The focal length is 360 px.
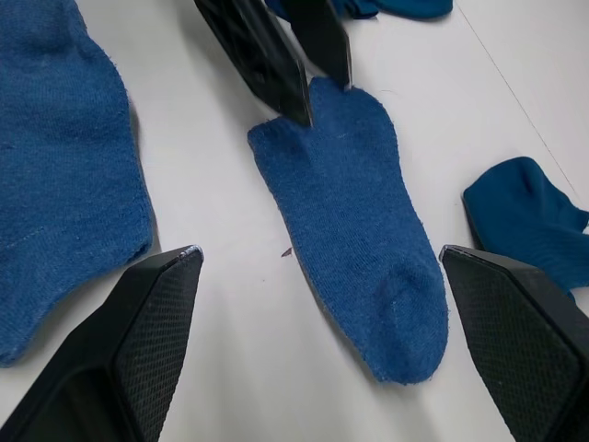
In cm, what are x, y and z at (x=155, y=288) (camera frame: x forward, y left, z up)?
(7.1, 2.7, -1.4)

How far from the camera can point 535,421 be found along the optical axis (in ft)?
0.21

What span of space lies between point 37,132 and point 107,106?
0.03 meters

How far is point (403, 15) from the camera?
0.29 m

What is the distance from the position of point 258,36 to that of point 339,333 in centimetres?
14.3

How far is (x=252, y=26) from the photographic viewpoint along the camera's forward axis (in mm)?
160

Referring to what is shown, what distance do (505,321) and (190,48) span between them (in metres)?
0.22

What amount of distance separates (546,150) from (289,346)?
0.25m

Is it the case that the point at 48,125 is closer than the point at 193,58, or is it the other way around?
the point at 48,125

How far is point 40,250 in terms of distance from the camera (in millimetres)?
141

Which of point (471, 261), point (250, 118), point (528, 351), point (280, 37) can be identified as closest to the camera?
point (528, 351)

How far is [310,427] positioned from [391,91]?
211mm

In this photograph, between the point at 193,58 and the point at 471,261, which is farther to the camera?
the point at 193,58

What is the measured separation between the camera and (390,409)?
16.5 centimetres

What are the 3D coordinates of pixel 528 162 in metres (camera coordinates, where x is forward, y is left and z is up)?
(0.238, -0.158, 0.039)

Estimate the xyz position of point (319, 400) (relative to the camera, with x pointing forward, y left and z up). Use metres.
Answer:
(0.159, -0.012, -0.080)

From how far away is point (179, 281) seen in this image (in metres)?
0.08

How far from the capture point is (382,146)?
8.47 inches

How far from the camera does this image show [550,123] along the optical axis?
11.49 inches

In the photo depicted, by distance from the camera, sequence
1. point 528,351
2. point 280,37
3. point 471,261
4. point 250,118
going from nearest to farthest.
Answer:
1. point 528,351
2. point 471,261
3. point 280,37
4. point 250,118

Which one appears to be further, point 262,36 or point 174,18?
point 174,18

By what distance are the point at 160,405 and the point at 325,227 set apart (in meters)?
0.13

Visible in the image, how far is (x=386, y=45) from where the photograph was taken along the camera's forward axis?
0.27 meters
